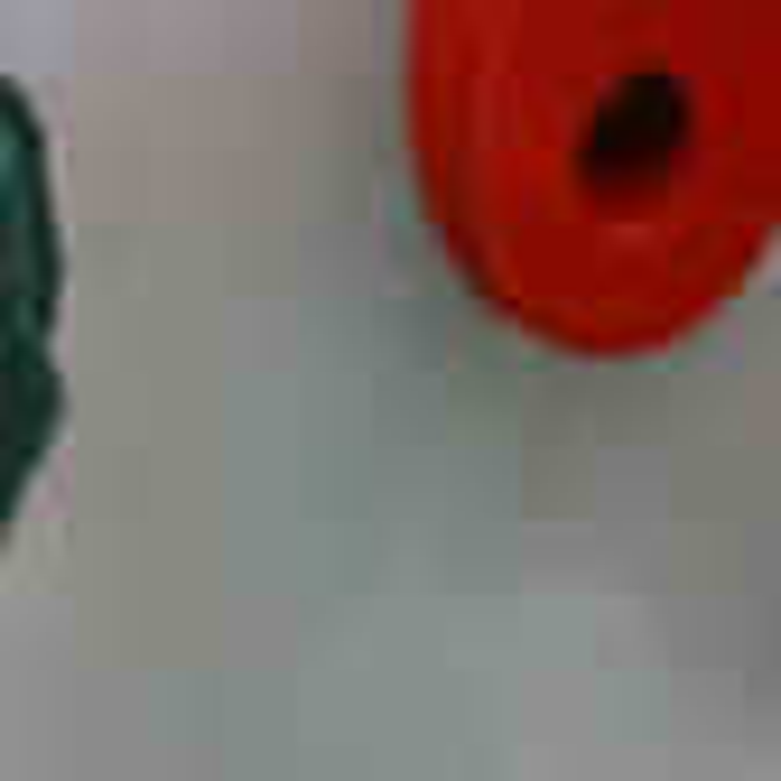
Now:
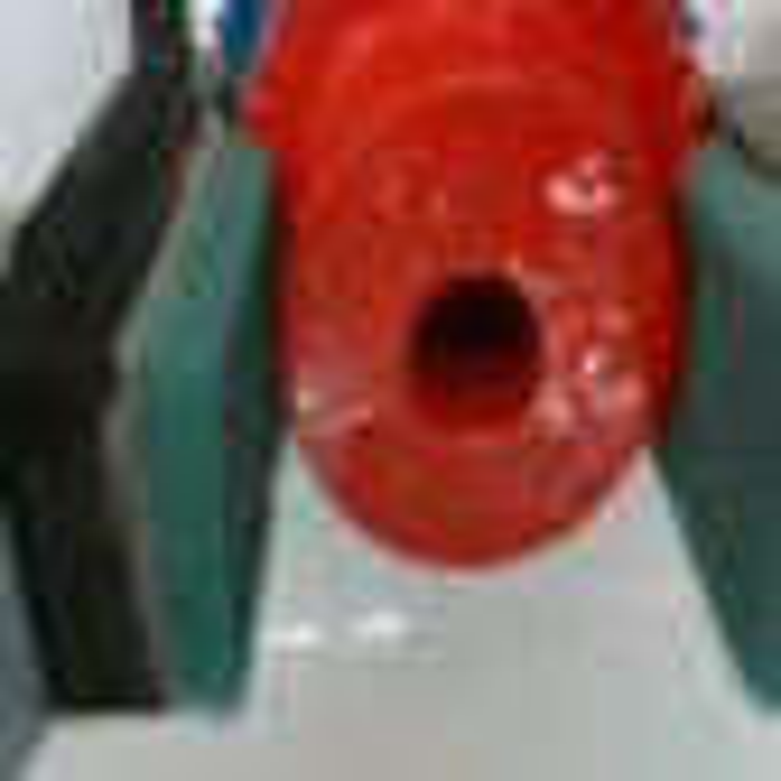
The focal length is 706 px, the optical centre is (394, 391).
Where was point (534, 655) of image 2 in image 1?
out of view
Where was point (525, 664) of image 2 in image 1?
out of view
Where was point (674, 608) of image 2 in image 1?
out of view
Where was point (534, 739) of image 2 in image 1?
out of view
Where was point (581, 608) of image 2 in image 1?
out of view
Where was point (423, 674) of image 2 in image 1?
out of view
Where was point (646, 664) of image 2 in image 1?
out of view
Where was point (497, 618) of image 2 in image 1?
out of view
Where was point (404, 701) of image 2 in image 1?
out of view
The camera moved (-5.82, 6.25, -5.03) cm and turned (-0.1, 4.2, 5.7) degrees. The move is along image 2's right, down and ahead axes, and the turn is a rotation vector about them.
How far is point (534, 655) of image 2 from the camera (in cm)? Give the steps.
Same point in image 1: out of view, so can't triangulate
Depth by eye ~ 32.0 cm
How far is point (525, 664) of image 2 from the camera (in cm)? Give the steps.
Same point in image 1: out of view, so can't triangulate
Depth by eye ~ 32.1 cm
